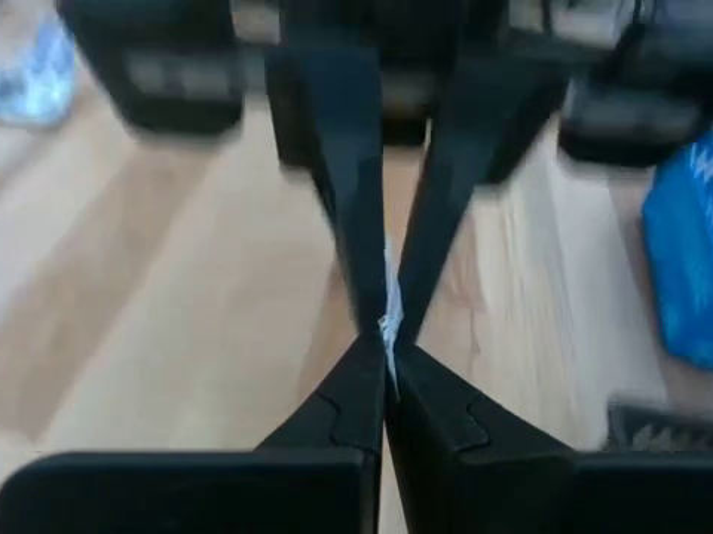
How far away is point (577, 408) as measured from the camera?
0.737 ft

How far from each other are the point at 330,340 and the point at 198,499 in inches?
7.46

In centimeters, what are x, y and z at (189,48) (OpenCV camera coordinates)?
(-4.9, -6.4, 13.7)

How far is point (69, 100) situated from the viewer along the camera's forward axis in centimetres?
30.2

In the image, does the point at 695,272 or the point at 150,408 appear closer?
the point at 150,408

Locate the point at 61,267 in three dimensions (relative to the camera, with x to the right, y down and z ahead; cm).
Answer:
(-14.0, 0.0, 22.2)

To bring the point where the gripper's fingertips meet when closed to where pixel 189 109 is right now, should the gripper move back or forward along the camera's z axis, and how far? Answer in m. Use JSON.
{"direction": "forward", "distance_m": 0.052}

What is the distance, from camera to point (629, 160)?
6.31 inches

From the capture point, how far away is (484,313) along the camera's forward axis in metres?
0.251

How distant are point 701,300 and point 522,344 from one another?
0.270 ft

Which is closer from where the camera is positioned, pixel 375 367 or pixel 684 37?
pixel 375 367

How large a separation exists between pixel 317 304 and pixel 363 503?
0.659 feet

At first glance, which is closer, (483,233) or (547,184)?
(483,233)

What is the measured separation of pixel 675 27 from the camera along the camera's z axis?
0.118 meters

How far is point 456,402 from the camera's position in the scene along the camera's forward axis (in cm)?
7.2

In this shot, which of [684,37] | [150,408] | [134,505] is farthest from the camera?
[150,408]

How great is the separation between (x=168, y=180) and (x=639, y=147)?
9.08 inches

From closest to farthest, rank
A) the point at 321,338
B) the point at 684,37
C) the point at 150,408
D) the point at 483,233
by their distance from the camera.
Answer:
the point at 684,37, the point at 150,408, the point at 321,338, the point at 483,233

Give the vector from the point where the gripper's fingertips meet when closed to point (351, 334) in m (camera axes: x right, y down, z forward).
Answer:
(-0.008, 0.013, 0.119)

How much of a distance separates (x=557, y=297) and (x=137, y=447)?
8.61 inches

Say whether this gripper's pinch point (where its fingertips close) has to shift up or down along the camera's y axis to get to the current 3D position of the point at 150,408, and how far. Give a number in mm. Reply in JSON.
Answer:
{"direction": "down", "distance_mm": 38}

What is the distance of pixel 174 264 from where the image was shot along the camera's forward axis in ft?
0.772

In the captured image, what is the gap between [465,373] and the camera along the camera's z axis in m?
0.226

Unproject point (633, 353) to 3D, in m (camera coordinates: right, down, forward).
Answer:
(0.141, 0.044, 0.252)

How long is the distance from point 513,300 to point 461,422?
207mm

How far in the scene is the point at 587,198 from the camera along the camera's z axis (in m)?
0.334

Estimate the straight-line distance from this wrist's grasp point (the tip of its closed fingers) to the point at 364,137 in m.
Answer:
0.051
